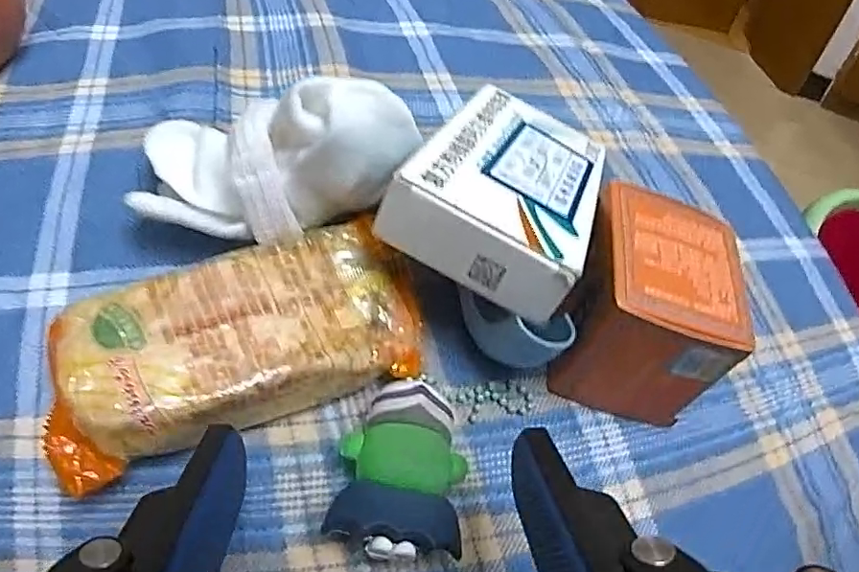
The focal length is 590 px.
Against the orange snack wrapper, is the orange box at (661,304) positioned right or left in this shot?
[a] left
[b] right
b
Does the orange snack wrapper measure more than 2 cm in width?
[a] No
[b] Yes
b
